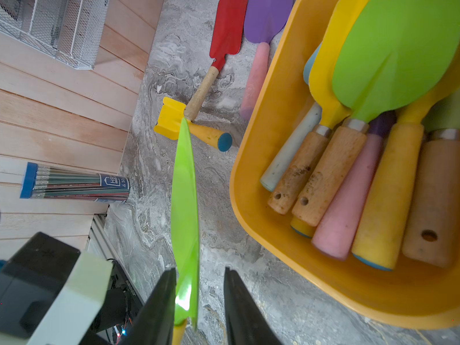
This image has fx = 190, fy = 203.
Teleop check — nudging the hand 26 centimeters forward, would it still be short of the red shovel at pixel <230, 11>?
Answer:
yes
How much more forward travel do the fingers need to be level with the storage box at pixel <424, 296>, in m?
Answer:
About 0.009 meters.
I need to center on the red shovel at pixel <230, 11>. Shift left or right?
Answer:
Looks like right.
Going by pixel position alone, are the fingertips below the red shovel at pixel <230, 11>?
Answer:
Yes.
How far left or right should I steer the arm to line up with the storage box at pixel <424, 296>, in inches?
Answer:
Best guess: 5.1 inches to the right.
